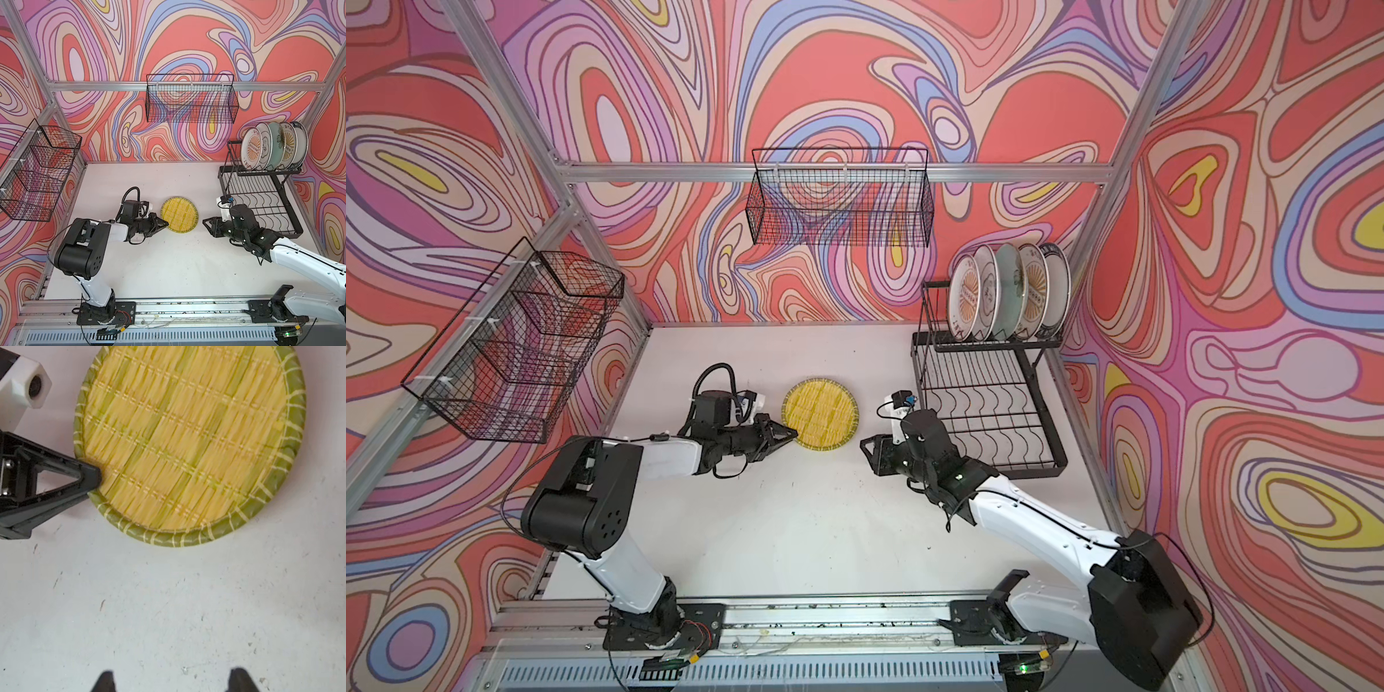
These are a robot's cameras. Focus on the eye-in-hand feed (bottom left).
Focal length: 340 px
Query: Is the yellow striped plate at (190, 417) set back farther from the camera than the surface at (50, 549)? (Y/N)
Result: N
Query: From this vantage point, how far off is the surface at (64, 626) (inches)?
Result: In camera coordinates, the surface at (64, 626) has a depth of 12.8 inches.
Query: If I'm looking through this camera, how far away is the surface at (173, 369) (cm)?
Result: Seen from the camera, the surface at (173, 369) lies at a depth of 28.1 centimetres.
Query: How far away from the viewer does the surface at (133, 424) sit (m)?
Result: From the viewpoint of this photo, the surface at (133, 424) is 0.290 metres away.
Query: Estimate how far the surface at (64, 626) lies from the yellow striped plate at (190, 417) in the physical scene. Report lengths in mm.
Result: The real-world distance between the yellow striped plate at (190, 417) and the surface at (64, 626) is approximately 213 millimetres.
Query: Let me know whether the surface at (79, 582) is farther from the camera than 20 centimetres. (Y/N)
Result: Y
